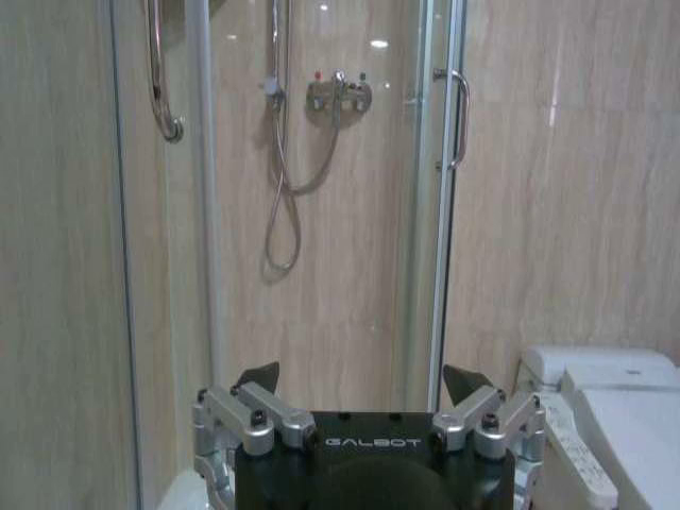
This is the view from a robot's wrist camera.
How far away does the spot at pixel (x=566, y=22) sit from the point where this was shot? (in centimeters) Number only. 111.6
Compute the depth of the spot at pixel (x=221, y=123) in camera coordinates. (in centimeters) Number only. 107.7
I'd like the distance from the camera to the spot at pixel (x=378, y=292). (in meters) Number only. 1.172
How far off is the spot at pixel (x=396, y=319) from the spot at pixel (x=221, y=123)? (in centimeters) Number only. 73.8
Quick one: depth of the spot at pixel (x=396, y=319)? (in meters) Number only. 1.176
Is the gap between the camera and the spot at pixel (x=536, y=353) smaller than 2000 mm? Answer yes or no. yes
